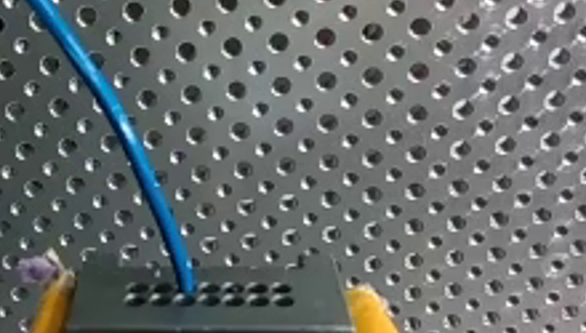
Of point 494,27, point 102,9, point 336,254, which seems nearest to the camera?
point 102,9

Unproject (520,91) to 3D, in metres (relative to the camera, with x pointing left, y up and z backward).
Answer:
(-0.100, 0.033, -0.372)

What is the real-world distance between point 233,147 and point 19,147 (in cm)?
9.9

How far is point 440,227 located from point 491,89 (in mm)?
73

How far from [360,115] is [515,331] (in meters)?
0.155

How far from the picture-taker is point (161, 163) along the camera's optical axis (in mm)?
370

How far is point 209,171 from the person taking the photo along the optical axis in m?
0.377

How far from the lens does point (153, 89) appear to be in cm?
35.3

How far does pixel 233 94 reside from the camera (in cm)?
36.2

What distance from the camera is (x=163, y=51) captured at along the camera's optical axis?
34.6cm

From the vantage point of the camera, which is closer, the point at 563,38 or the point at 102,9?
the point at 102,9

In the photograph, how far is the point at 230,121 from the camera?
0.364 m

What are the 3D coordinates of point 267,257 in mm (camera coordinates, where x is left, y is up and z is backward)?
(13, -46, -404)

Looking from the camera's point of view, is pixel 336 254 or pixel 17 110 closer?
pixel 17 110

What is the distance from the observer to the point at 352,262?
407mm

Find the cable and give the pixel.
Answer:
(89, 73)

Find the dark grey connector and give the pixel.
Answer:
(206,329)

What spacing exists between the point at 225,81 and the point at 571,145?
163mm

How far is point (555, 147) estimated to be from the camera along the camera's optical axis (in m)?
0.388
